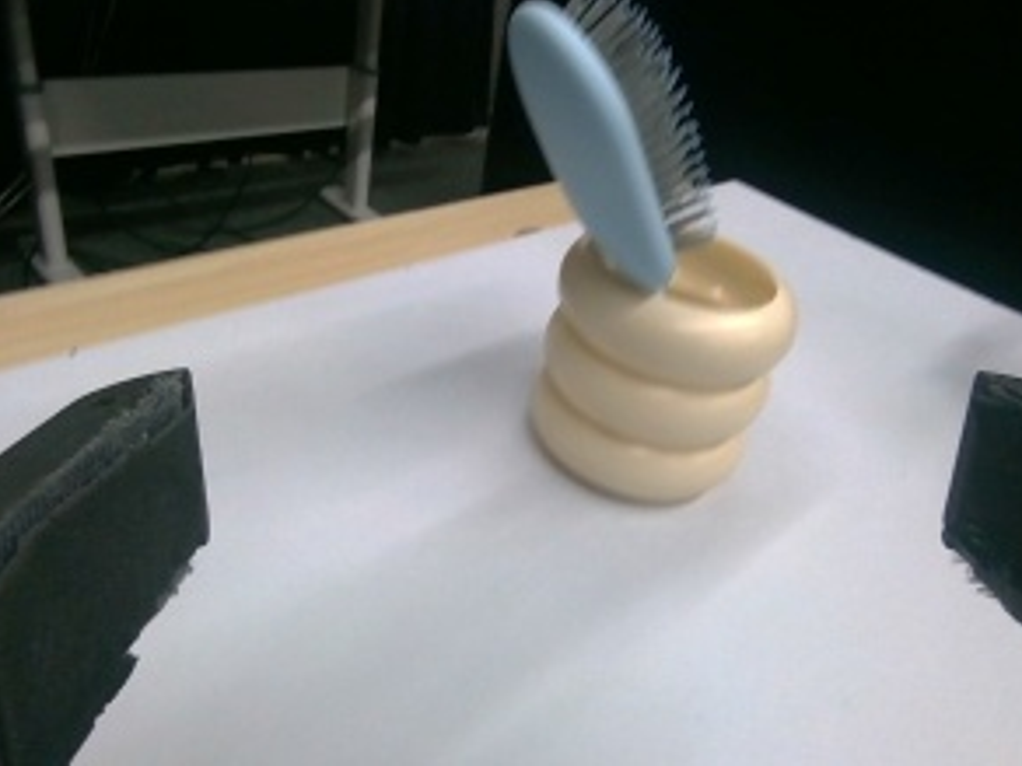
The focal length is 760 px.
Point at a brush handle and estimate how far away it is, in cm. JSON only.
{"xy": [572, 92], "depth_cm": 23.4}
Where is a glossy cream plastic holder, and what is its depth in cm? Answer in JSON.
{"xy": [659, 358], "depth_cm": 29.5}
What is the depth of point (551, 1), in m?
1.51
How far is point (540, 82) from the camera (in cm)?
24.4
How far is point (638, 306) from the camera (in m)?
0.29
